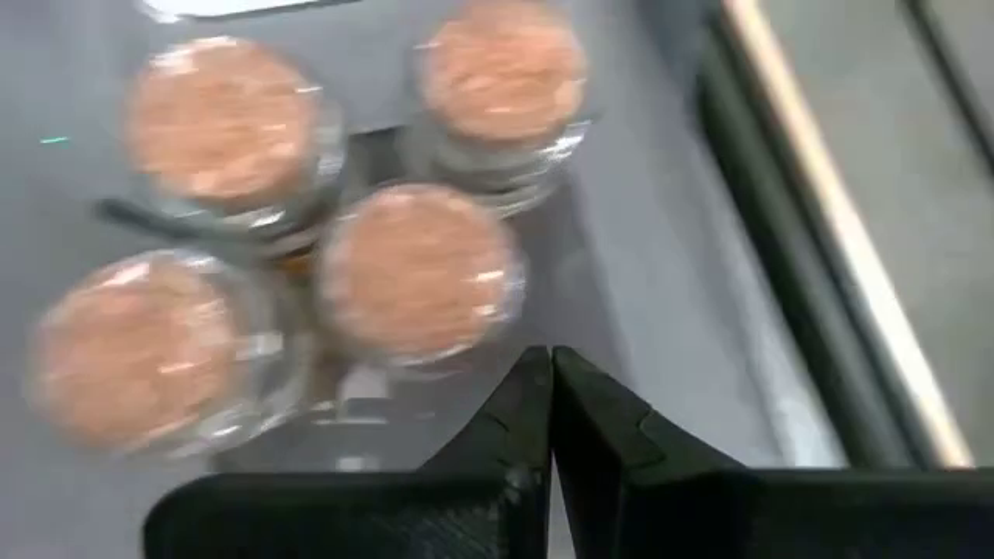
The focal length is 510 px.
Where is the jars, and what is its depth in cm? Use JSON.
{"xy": [415, 272], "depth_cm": 8.8}
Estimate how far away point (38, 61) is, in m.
0.148
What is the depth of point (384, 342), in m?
0.085
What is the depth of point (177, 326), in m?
0.083
